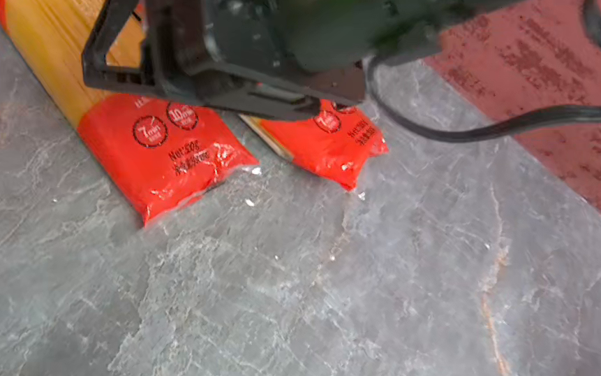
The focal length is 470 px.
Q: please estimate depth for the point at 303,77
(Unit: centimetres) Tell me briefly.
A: From the viewpoint of this photo, the point at 303,77 is 17.3 centimetres away.
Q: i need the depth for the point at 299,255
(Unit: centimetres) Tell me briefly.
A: The range from the camera to the point at 299,255 is 30.7 centimetres.
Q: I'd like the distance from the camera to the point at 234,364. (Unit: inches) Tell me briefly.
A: The range from the camera to the point at 234,364 is 9.8 inches.
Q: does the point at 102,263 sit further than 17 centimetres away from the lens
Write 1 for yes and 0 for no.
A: 1
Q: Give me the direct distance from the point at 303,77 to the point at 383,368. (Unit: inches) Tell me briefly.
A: The estimated distance from the point at 383,368 to the point at 303,77 is 7.3 inches.
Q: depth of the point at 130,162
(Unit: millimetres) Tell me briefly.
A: From the viewpoint of this photo, the point at 130,162 is 266 millimetres away.
